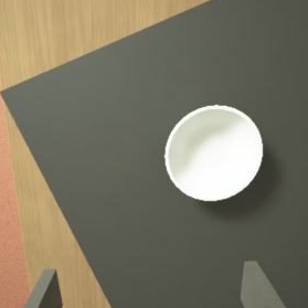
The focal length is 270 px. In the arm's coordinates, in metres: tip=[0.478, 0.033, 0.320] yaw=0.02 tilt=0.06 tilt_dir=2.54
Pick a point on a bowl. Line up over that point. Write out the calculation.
Bowl: at (213, 152)
Where the gripper would land: (155, 151)
Offset right in the image ~ 0.069 m
Offset up in the image ~ -0.002 m
Image right, in the arm's axes = (cos(yaw), sin(yaw)) = (cos(0.02), sin(0.02)) = (1.000, 0.020)
Image up, in the arm's axes = (-sin(yaw), cos(yaw)) = (-0.020, 1.000)
Move = offset right * image right + offset up * image up = 0.069 * (1.000, 0.020) + (-0.002) * (-0.020, 1.000) = (0.069, -0.001) m
Target = tip + move = (0.478, 0.033) + (0.069, -0.001) = (0.547, 0.032) m
Distance to move = sqrt(0.069**2 + (-0.001)**2) = 0.069 m
Lined up already (within 0.02 m)? 0.069 >= 0.02, so no
